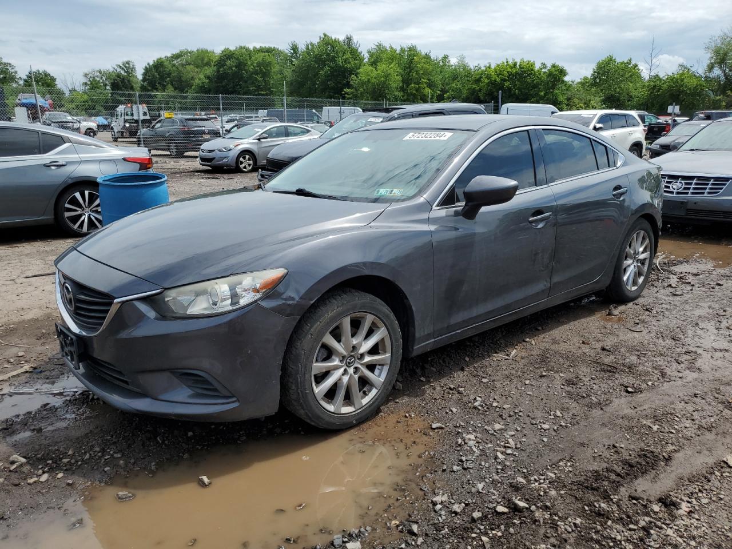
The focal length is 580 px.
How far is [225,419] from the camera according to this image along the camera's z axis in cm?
272

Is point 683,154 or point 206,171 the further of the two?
point 206,171

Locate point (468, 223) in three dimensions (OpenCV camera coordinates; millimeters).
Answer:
(622, -306, 3498)

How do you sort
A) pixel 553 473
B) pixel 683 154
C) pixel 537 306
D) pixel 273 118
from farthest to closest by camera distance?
pixel 273 118 > pixel 683 154 > pixel 537 306 > pixel 553 473

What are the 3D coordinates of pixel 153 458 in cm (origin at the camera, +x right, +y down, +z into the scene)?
(-107, 92, 291)

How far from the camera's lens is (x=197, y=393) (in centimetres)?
269

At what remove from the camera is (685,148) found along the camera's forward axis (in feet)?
29.6

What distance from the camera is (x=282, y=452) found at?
9.75 feet

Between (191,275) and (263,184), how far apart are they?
1707mm

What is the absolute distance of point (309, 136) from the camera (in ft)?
57.3

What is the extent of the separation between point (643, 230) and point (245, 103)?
22127 millimetres

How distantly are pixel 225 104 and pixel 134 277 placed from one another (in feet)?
74.3

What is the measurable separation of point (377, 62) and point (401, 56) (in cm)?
483

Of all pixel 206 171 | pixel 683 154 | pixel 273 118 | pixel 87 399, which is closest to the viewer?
pixel 87 399

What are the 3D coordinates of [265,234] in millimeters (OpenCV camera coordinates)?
(-515, -203, 2945)

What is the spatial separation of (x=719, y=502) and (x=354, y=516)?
1.59m

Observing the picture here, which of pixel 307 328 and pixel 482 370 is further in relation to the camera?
pixel 482 370

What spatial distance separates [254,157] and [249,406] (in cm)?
1511

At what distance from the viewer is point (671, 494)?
258 cm

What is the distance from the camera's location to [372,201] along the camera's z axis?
3.41 m

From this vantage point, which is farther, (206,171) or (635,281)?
(206,171)

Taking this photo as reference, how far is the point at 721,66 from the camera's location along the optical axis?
52094mm

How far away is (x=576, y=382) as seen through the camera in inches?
145
